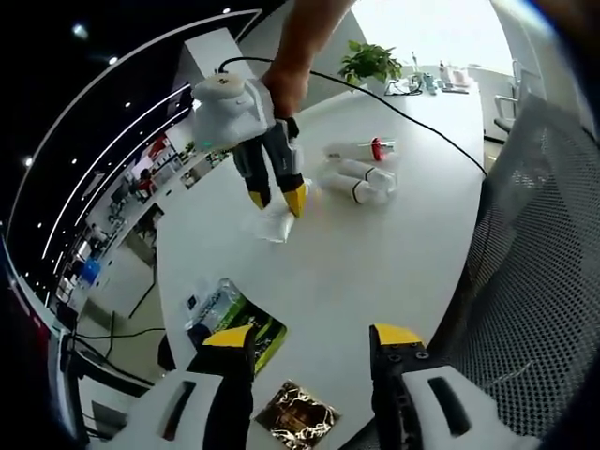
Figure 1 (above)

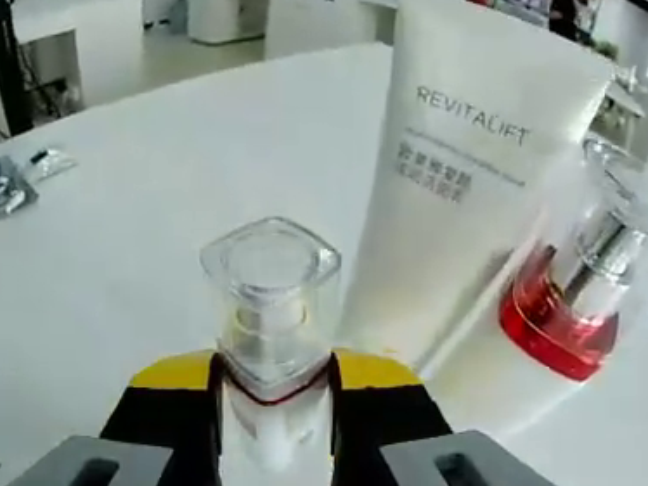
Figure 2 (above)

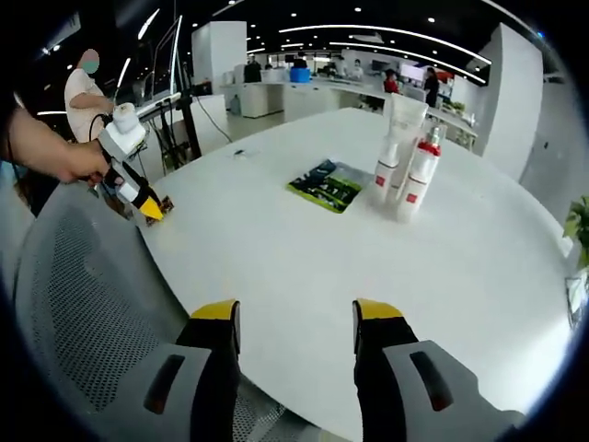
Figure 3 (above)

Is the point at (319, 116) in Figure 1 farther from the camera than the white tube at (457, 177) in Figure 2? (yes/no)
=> yes
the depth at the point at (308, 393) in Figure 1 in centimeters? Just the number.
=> 13.8
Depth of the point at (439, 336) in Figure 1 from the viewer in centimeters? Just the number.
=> 13.2
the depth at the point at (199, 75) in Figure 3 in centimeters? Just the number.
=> 336.2
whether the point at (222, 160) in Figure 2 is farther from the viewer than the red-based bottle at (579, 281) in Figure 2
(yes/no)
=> yes
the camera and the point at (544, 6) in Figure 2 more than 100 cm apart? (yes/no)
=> yes
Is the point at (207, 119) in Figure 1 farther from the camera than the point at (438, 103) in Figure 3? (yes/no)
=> no
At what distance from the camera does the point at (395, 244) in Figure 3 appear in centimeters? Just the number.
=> 25.7
